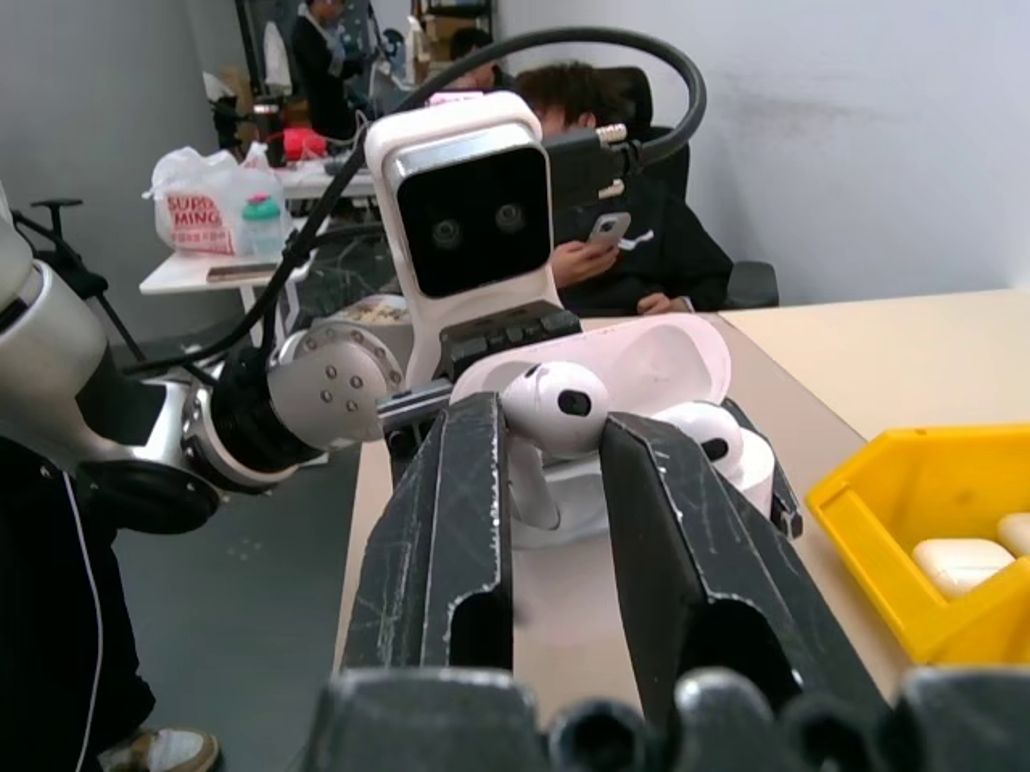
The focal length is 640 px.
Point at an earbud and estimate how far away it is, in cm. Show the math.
Location: (556, 402)
Endpoints: (512, 383), (603, 428)
Size in pixels = √((603 − 512)² + (428 − 383)²) = 102 px
Actual size ≈ 1.6 cm
Depth = focal length × actual size / size in pixels = 640 × 1.6 / 102 = 10.0 cm
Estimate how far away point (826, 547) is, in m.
0.374
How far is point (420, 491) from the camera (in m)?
0.069
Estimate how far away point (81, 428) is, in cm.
25.9
